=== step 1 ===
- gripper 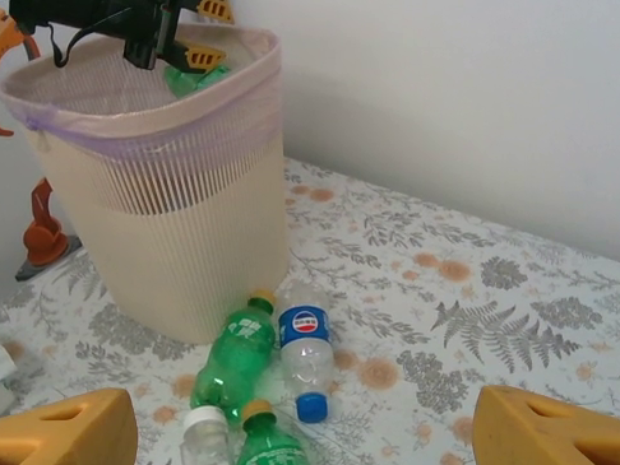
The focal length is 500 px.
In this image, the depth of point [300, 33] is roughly 0.84 metres.
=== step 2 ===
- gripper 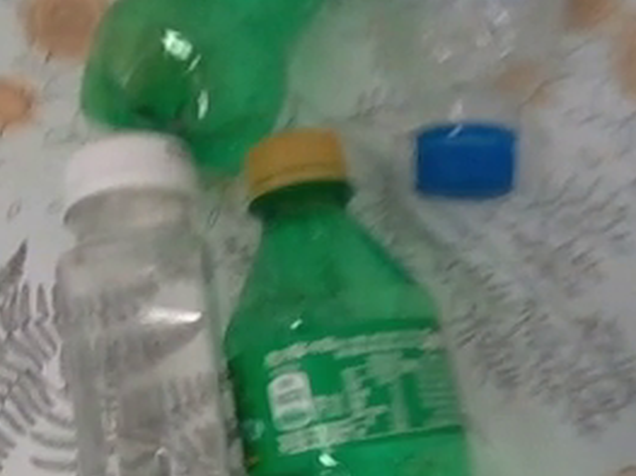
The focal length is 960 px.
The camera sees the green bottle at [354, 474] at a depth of 0.24 metres.
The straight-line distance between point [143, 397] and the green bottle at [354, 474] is 0.06 metres.
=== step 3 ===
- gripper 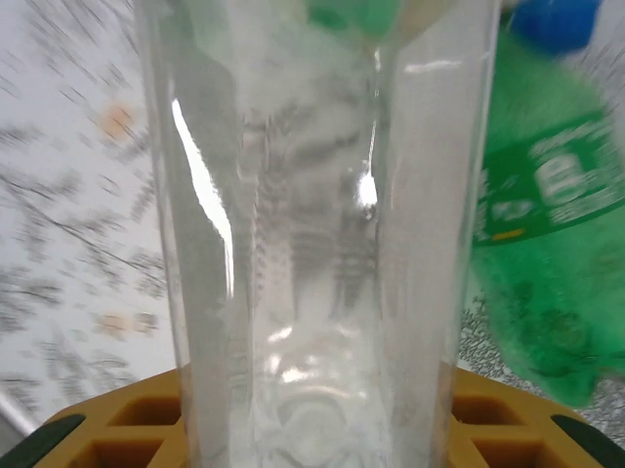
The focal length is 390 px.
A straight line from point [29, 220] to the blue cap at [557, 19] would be 0.24 metres long.
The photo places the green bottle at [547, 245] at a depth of 0.18 metres.
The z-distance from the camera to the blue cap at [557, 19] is 0.15 metres.
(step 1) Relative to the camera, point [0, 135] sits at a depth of 0.69 metres.
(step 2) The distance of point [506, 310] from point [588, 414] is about 0.04 metres.
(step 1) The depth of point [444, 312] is 0.60 metres.
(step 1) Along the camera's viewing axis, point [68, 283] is 0.70 metres out.
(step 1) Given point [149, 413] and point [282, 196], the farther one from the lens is point [282, 196].
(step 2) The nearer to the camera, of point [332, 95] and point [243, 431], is point [243, 431].
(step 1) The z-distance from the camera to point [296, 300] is 0.58 metres.
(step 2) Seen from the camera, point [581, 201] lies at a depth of 0.32 metres.
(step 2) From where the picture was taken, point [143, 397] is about 0.26 metres away.
